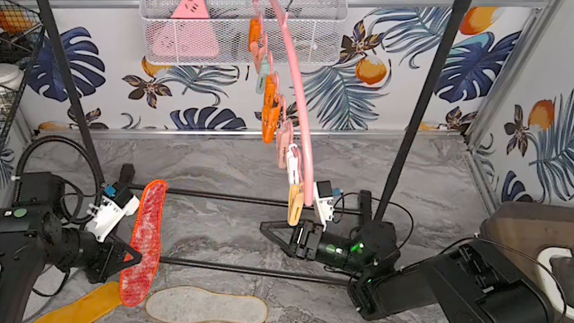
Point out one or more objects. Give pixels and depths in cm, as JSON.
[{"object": "beige yellow-edged insole", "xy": [175, 305], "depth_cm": 93.0}, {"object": "pink triangle item", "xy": [185, 35], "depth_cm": 89.7}]
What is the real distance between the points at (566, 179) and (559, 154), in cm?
5.5
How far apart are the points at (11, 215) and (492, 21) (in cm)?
102.6
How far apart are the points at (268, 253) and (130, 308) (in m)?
0.311
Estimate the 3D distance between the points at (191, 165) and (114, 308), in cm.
41.1
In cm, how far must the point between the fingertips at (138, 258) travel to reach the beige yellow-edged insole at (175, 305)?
17.7
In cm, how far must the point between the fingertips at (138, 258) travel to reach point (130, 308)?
17.9
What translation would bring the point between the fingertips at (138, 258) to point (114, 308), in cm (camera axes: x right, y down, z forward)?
-7.3, 12.0, 12.9
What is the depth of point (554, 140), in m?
0.970
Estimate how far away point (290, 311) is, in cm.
93.2
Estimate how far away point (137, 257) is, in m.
0.795
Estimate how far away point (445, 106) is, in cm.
121.4
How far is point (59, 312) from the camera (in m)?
0.929
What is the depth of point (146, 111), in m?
1.227
